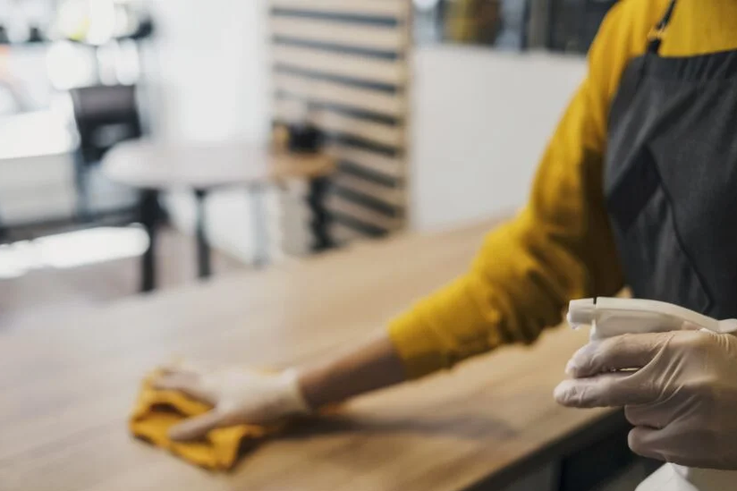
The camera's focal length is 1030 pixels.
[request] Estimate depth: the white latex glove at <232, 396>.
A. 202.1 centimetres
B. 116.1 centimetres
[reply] B.
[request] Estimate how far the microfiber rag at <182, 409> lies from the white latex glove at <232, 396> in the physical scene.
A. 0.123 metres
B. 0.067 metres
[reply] B.
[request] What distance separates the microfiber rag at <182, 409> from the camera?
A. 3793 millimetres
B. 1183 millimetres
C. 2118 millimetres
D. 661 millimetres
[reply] B.
